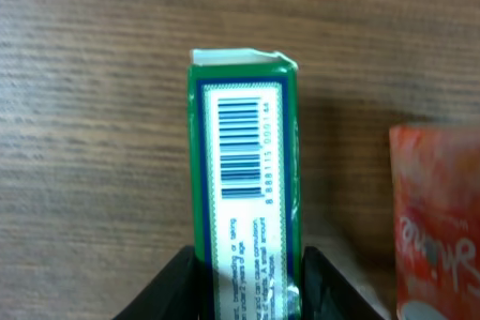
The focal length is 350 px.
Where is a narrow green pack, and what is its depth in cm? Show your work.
Pixel: (243, 78)
Endpoints: (192, 190), (298, 187)
Apparent span = sqrt((298 - 192)^2 + (190 - 187)^2) = 106 px
Real span ≈ 2.4 cm
Depth = focal length * real span / apparent span = 350 * 2.4 / 106 = 7.9 cm
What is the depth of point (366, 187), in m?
0.12
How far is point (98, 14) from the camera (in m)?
0.11
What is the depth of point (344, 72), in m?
0.12
